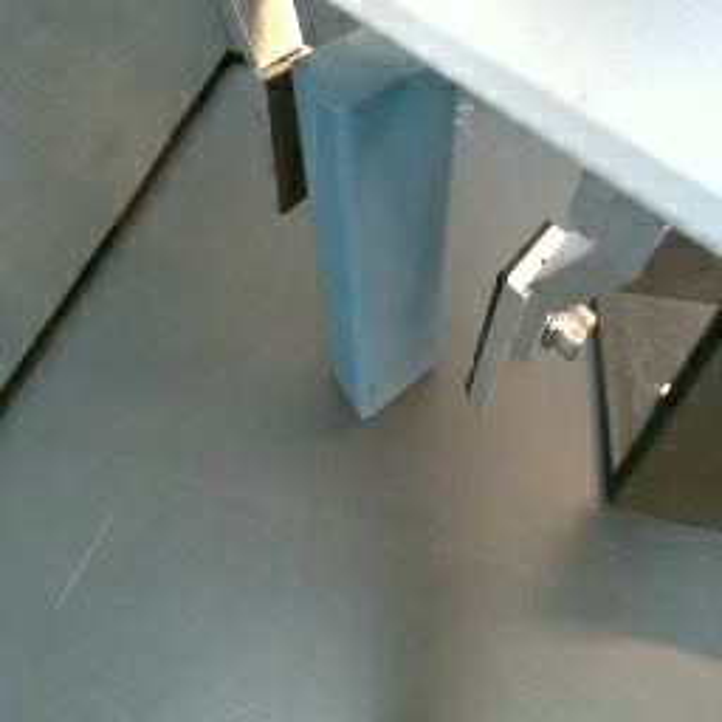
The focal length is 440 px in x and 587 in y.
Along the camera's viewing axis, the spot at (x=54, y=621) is 6.0 inches out.
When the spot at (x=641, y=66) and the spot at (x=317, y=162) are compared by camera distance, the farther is the spot at (x=317, y=162).
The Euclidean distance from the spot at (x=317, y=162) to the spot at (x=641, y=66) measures 3.1 inches.
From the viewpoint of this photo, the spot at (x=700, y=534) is 5.9 inches away.
